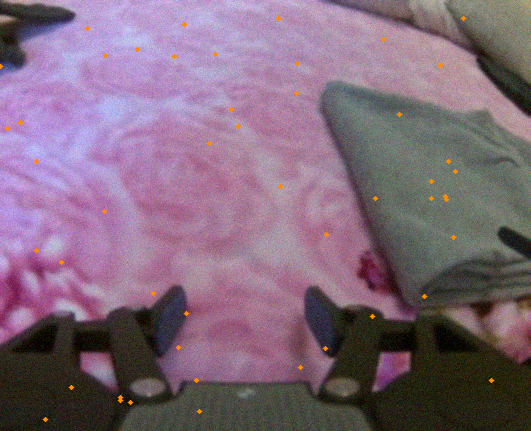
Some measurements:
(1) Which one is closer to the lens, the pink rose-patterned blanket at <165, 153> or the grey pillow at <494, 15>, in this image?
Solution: the pink rose-patterned blanket
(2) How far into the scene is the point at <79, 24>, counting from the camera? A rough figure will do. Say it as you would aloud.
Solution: thirty-seven centimetres
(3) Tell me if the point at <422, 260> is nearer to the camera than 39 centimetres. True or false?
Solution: true
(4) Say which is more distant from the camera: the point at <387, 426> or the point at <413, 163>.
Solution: the point at <413, 163>
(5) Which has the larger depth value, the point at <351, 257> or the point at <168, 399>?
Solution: the point at <351, 257>
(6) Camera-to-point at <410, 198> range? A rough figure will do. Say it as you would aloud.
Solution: twenty-three centimetres
